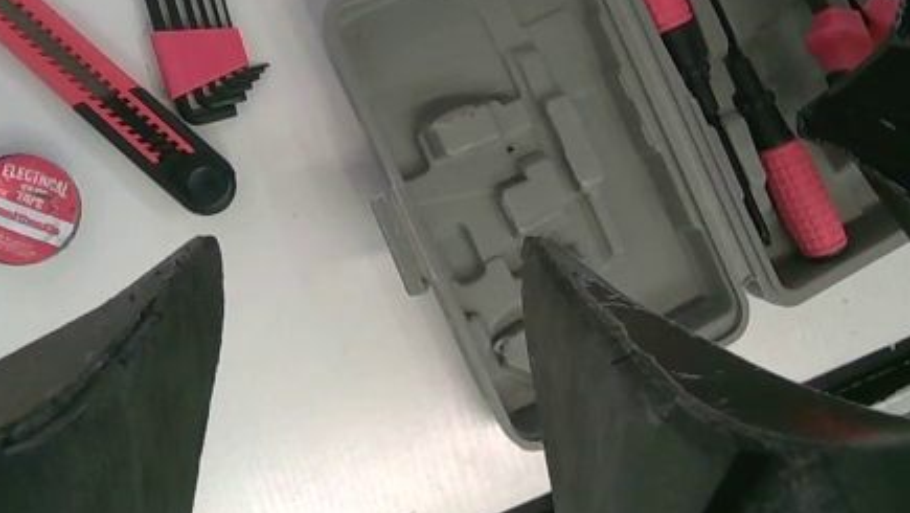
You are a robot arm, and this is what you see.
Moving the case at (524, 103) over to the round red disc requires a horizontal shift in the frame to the left.
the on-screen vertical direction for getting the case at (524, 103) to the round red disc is down
